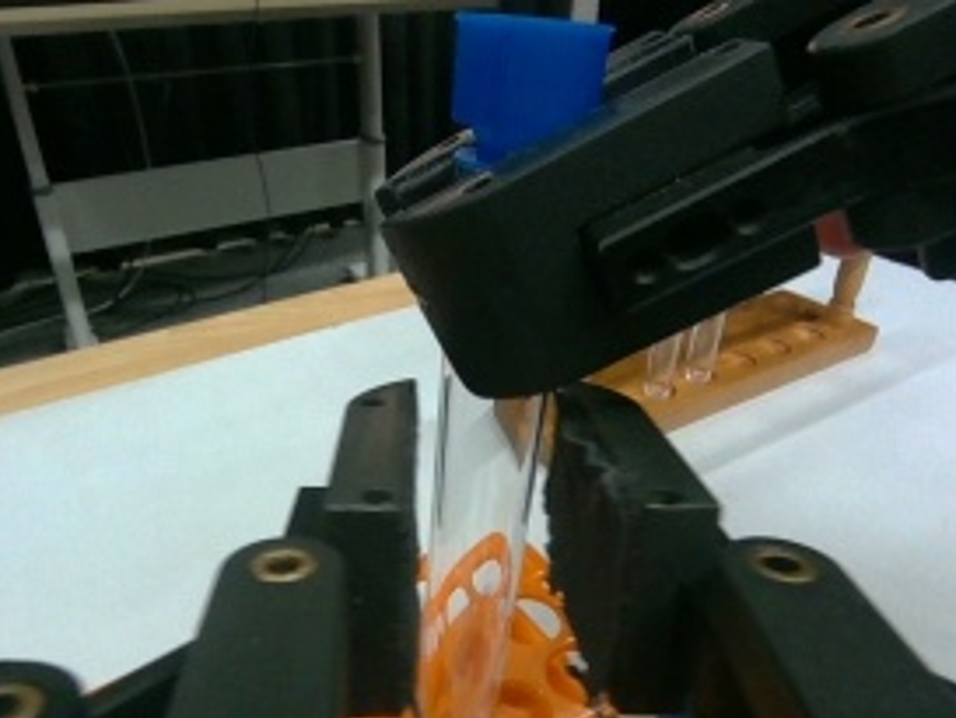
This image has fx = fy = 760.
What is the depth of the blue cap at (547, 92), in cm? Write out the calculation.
Actual size ~ 1.5 cm
Edges: (457, 89), (600, 95)
Apparent size = sqrt((600 - 457)**2 + (95 - 89)**2) = 143 px
Depth = focal length * actual size / apparent size = 760 * 1.5 / 143 = 8.0 cm
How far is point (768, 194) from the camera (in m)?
0.074
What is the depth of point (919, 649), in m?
0.264
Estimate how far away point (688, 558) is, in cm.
7.0
